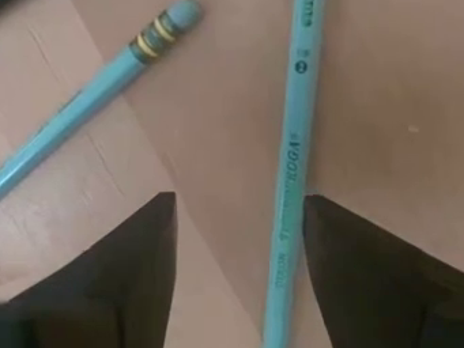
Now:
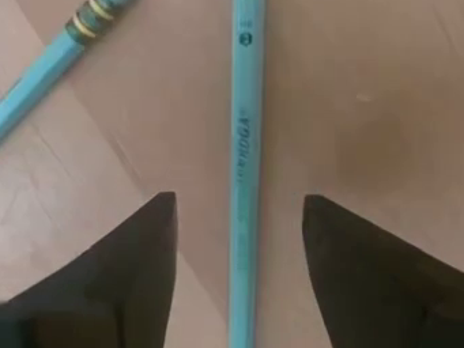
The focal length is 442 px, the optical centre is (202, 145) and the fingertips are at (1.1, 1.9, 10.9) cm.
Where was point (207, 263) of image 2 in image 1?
[244, 275]
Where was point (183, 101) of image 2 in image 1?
[235, 120]
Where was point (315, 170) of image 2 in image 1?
[355, 185]
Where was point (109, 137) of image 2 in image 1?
[159, 150]
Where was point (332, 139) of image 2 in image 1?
[378, 163]
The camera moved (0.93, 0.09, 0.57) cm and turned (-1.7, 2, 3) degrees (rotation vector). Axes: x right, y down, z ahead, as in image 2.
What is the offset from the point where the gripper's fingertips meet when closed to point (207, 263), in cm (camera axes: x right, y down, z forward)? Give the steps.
Same point in image 1: (244, 275)
Lens distortion: small
With the camera's turn undone = (244, 275) rotated by (1.7, -2, -3) degrees = (235, 259)
Disparity in x = 235 − 207 = 28 px
Pixels from centre = 235 − 202 = 33 px
Depth = (focal length × move right − pixels from centre × move ahead) / disparity = (442 × 0.93 − 33 × 0.57) / 28 = (411.06 − 18.81) / 28 = 392.25 / 28 = 14.0 cm
Right of the camera = (x − centre x) × depth / focal length = (207 − 202) × 14.0 / 442 = 0.2 cm
Down from the camera = (y − centre y) × depth / focal length = (263 − 145) × 14.0 / 442 = 3.7 cm
Offset = (right, down, depth) − fingertips = (0.2, 3.7, 14.0) − (1.1, 1.9, 10.9) = (-0.9, 1.8, 3.1) cm
Would the fingertips close on that exact spot? no
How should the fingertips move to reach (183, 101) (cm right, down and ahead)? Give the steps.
Same point in image 1: (235, 120)
Lens distortion: small
With the camera's turn undone = (235, 120) rotated by (1.7, -2, -3) degrees = (218, 106)
Disparity in x = 218 − 183 = 35 px
Pixels from centre = 218 − 202 = 16 px
Depth = (focal length × move right − pixels from centre × move ahead) / disparity = (442 × 0.93 − 16 × 0.57) / 35 = (411.06 − 9.12) / 35 = 401.94 / 35 = 11.5 cm
Right of the camera = (x − centre x) × depth / focal length = (183 − 202) × 11.5 / 442 = -0.5 cm
Down from the camera = (y − centre y) × depth / focal length = (101 − 145) × 11.5 / 442 = -1.1 cm
Offset = (right, down, depth) − fingertips = (-0.5, -1.1, 11.5) − (1.1, 1.9, 10.9) = (-1.6, -3.0, 0.6) cm
Would the fingertips close on that exact spot? no
